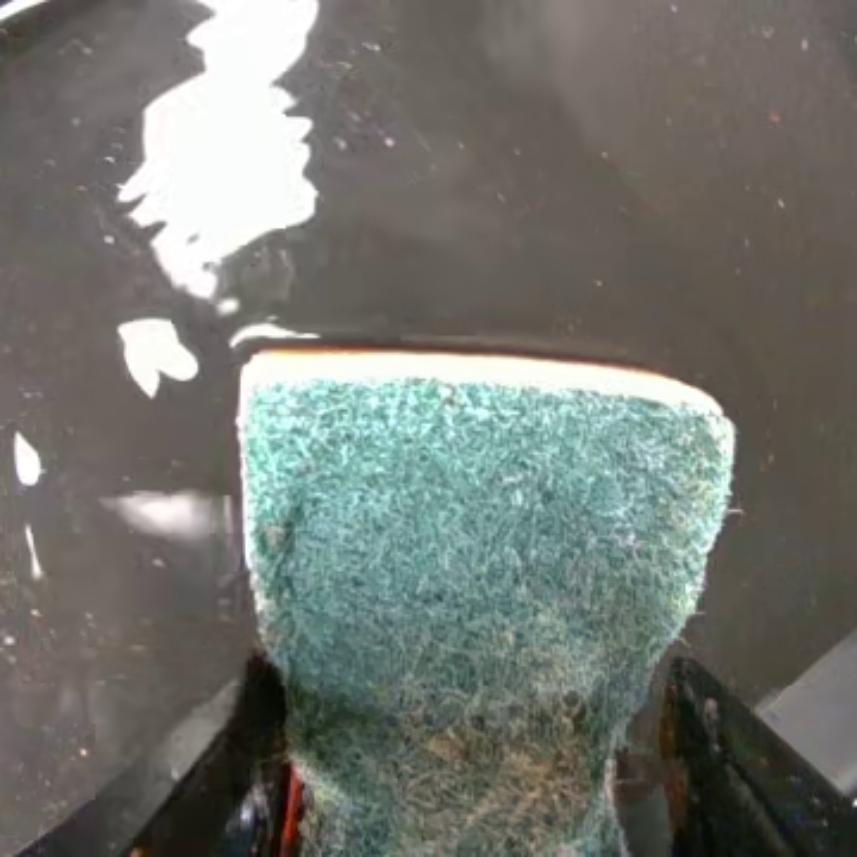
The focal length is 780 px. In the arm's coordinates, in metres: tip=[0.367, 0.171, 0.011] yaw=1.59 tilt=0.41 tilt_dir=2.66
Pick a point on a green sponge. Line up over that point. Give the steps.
Green sponge: at (477, 548)
Going straight down, the gripper lands at: (468, 705)
Offset right in the picture ≈ 0.000 m
Offset up in the picture ≈ 0.020 m
Picture right, in the arm's axes = (cos(yaw), sin(yaw)) = (cos(1.59), sin(1.59)) = (-0.019, 1.000)
Picture up, in the arm's axes = (-sin(yaw), cos(yaw)) = (-1.000, -0.019)
Move = offset right · picture right + offset up · picture up = 0.000 · (-0.019, 1.000) + 0.020 · (-1.000, -0.019) = (-0.020, 0.000) m
New position = tip + move = (0.367, 0.171) + (-0.020, 0.000) = (0.347, 0.171) m
Distance to move = √((-0.020)² + 0.000²) = 0.02000 m
Lined up to begin with (within 0.02 m)? 0.02000 ≥ 0.02, so no
